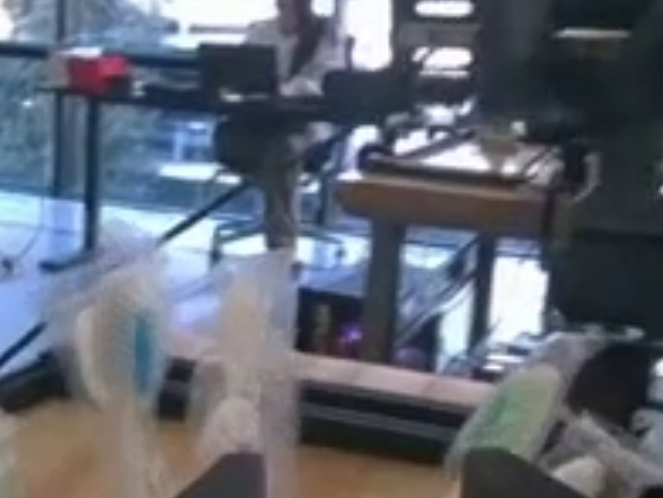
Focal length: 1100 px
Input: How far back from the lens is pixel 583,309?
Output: ~63 cm
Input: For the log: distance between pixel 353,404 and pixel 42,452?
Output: ~21 cm
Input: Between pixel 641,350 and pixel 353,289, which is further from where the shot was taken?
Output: Pixel 353,289
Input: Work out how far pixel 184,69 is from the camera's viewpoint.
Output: ~463 cm
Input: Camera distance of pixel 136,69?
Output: ~458 cm
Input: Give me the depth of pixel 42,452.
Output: ~65 cm
